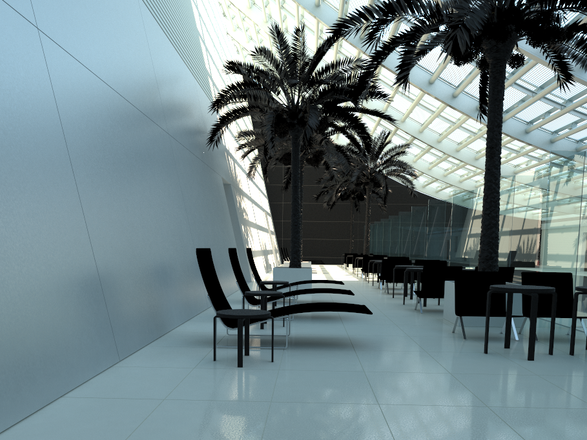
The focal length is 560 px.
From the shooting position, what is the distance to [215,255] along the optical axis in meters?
12.7

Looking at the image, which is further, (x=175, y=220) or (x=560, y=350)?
(x=175, y=220)

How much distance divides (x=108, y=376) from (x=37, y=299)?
1062 millimetres

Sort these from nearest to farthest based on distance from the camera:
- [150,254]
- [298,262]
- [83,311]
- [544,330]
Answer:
[83,311], [150,254], [544,330], [298,262]

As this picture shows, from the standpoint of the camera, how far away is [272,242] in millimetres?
34604

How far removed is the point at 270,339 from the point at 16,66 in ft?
13.2

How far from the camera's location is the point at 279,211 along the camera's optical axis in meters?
39.7

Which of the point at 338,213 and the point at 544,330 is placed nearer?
the point at 544,330

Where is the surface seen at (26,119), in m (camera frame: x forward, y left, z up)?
(4.91, 2.24, 0.82)

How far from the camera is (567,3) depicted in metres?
8.38

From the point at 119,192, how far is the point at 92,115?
2.96 ft

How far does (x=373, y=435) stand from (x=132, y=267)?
416 centimetres

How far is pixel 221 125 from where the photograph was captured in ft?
48.2

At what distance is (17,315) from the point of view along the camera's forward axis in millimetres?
3892

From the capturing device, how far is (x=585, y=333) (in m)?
7.33

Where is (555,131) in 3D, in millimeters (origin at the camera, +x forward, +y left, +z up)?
(20718, -9242, 3059)

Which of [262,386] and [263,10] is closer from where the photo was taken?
[262,386]

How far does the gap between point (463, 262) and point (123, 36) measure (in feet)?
30.7

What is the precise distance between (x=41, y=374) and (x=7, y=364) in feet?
1.37

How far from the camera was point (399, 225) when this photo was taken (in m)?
22.8

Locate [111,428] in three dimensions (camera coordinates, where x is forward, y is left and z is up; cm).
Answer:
(346, 118, -133)

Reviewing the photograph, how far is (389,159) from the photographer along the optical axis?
2754 cm

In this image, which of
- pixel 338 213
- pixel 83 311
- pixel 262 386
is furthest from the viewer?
pixel 338 213
